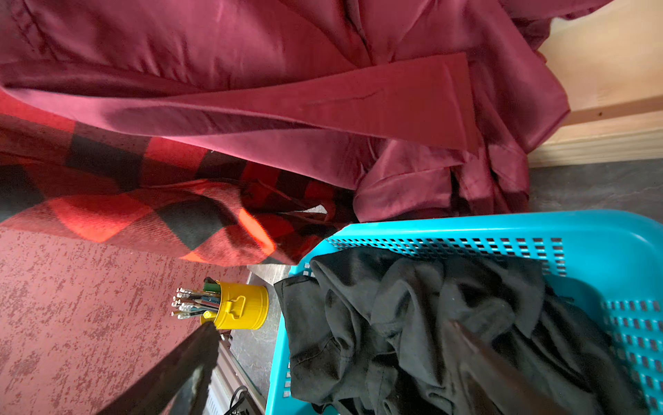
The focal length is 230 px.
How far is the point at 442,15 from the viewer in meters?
0.260

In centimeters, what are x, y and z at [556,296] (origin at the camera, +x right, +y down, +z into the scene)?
(21.6, 8.2, 21.8)

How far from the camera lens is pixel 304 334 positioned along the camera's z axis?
12.33 inches

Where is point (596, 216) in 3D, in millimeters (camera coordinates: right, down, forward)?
(176, 8, 151)

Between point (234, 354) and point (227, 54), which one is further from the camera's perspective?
point (234, 354)

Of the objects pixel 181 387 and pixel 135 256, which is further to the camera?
pixel 135 256

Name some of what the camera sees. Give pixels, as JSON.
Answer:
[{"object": "plaid shirt", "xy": [107, 215]}]

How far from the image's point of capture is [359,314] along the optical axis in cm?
27.5

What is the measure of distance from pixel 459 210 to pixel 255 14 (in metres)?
0.244

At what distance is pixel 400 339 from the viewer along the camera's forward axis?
0.200 m

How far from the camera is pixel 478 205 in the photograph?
23.5 cm

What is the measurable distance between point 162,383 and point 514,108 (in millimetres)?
317

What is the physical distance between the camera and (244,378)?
1.701 ft

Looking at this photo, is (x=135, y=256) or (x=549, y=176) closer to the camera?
(x=549, y=176)

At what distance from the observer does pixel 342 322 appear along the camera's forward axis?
0.909 ft

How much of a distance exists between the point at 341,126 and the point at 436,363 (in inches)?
7.17

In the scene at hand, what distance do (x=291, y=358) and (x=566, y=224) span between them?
31.3 centimetres

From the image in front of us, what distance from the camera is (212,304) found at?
45.4 centimetres
